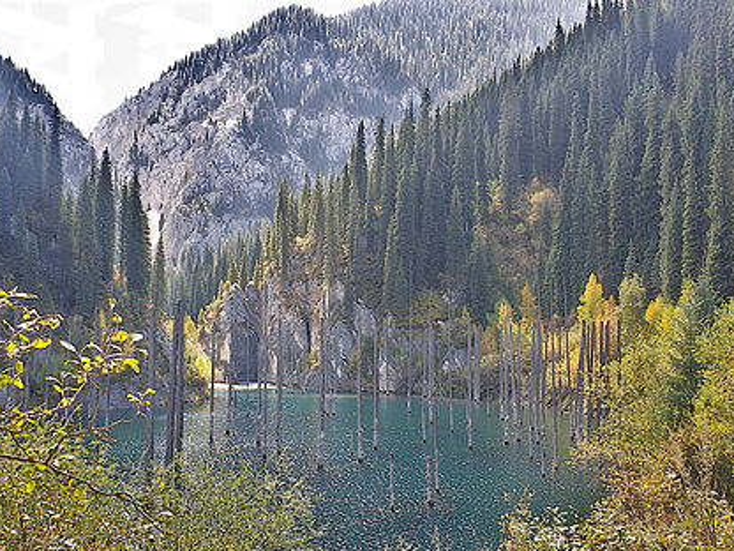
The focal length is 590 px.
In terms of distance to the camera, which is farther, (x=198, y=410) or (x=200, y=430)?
(x=198, y=410)

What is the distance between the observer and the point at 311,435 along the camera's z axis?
55.5 meters

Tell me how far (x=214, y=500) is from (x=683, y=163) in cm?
7411

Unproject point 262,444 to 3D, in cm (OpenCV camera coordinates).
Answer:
(-871, 1393, 4895)

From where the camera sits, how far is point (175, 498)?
1395cm

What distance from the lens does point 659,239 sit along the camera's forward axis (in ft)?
235

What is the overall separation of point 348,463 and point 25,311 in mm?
41962

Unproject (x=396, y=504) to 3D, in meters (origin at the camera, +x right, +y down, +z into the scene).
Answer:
(1.59, 12.61, 32.82)

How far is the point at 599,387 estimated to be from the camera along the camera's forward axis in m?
42.9

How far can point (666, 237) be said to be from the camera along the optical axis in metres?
63.5

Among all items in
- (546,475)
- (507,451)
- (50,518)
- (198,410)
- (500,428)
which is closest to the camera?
(50,518)

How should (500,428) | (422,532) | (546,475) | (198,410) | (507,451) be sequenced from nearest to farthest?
(422,532)
(546,475)
(507,451)
(500,428)
(198,410)

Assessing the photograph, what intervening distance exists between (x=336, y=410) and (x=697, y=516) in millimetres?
63697

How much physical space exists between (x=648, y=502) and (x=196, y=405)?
222ft

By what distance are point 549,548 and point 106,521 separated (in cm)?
974

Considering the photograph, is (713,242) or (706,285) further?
(713,242)

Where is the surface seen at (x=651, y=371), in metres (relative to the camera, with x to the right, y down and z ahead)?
(17.42, 5.88, 36.72)

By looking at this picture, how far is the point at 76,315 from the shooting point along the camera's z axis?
7634 cm

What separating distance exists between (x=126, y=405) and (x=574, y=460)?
51290 millimetres

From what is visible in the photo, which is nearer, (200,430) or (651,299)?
(200,430)

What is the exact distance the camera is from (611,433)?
3740cm

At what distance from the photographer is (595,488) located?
35642mm

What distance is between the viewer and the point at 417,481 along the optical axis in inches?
1507
